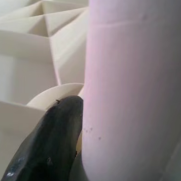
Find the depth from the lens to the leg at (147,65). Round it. ~5 cm
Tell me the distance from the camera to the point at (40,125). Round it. ~7 cm
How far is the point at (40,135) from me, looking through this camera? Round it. ~7 cm
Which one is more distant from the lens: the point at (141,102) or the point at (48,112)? the point at (48,112)
